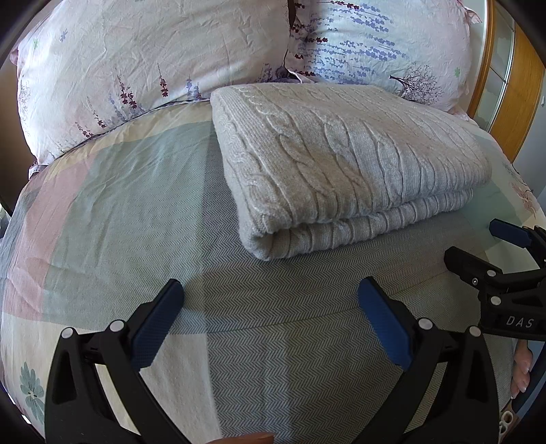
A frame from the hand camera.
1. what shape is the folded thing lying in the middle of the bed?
roughly rectangular, with rounded edges
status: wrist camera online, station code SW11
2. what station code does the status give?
SW11
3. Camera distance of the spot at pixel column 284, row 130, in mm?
107 mm
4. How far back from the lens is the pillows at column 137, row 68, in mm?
172 mm
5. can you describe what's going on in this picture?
a folded, pale textured cloth item is lying on a bed with a patterned cover. there are floral pillows along the back, and black gripper jaws reach in from the front. part of a person's hand shows at the right edge.
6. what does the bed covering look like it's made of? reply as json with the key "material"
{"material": "fabric"}
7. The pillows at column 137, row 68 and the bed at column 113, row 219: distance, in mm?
203 mm
